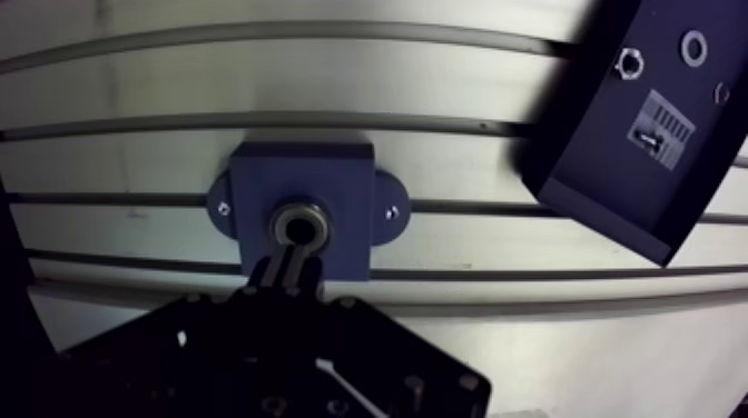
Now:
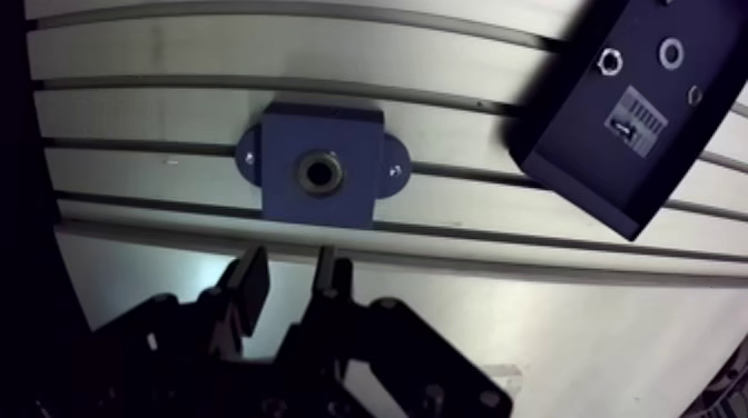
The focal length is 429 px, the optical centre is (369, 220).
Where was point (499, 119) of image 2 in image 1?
[507, 142]
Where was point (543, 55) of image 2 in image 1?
[552, 62]
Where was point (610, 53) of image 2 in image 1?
[629, 54]
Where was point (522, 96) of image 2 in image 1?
[531, 112]
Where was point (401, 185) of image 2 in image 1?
[400, 228]
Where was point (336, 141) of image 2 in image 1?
[319, 183]
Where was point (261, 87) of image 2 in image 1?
[230, 125]
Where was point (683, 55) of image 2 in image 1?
[707, 49]
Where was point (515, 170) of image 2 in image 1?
[530, 199]
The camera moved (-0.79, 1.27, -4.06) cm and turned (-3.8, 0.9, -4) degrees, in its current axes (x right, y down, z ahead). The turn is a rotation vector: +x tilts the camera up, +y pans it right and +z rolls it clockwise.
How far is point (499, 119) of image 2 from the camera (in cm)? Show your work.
In image 1: (507, 142)
Lens distortion: small
Without the rotation = (507, 142) rotated by (3.8, -0.9, 4) degrees = (508, 122)
Shift in x = 508 − 499 = 9 px, too small to triangulate
Depth ≈ 27.1 cm
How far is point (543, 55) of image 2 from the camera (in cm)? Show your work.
In image 1: (552, 62)
Lens distortion: too large to triangulate
Depth ≈ 24.4 cm
